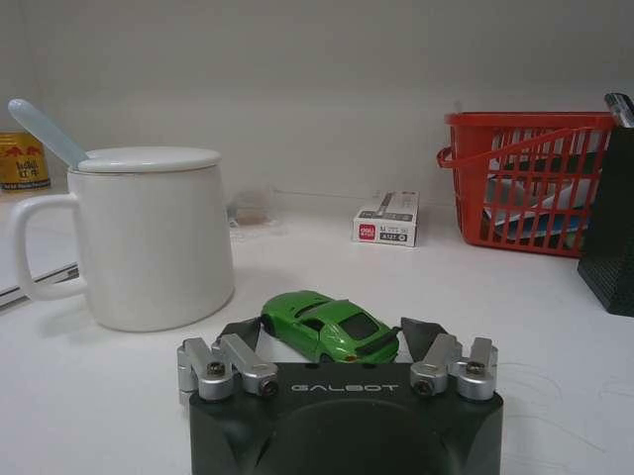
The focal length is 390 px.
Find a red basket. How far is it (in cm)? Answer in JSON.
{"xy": [525, 183], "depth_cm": 31.6}
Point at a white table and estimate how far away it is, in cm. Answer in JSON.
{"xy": [556, 337], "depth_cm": 21.4}
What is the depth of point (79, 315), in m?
0.236
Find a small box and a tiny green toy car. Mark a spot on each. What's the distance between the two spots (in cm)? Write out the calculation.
Small box: pixel (386, 218), depth ≈ 36.7 cm
Tiny green toy car: pixel (329, 328), depth ≈ 18.4 cm
Gap across the image ≈ 8.8 cm
Depth gap = 36.7 − 18.4 = 18.3 cm
Straight-line distance = √(gap across the image² + depth gap²) = √(8.8² + 18.3²) = 20.3 cm
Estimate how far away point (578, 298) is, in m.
0.259
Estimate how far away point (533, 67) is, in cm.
43.1
